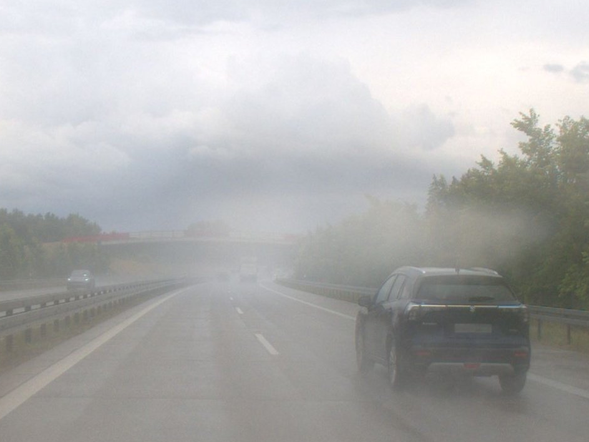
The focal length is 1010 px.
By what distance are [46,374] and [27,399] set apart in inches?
103

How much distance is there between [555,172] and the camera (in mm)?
32775

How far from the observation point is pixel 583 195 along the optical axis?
28.8 meters

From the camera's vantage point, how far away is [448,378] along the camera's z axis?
11.1 metres

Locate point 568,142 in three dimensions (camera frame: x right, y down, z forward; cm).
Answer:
(822, -225, 3121)

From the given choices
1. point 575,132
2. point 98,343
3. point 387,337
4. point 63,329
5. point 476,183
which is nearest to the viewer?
point 387,337

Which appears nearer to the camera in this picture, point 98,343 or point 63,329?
point 98,343

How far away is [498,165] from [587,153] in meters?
9.57

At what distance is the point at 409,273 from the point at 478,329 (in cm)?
97

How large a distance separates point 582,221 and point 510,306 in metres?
18.8

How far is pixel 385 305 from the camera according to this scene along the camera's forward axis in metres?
11.2

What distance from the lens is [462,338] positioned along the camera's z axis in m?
11.2

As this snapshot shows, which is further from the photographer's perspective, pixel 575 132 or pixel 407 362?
pixel 575 132

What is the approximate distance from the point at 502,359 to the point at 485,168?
29723mm

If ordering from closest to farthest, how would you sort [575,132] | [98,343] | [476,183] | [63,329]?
[98,343] < [63,329] < [575,132] < [476,183]

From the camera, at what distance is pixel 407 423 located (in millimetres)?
10955

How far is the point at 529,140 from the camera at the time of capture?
33.9 m

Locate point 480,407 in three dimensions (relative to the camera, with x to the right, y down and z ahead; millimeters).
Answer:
(2027, 1944, 11105)

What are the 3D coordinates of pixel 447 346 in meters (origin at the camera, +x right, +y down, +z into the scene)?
(1.68, 1.32, 11.17)

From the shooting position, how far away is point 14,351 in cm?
1838

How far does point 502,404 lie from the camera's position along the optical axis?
11.1 meters

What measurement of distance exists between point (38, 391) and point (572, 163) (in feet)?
72.1

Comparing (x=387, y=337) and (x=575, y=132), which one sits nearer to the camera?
(x=387, y=337)
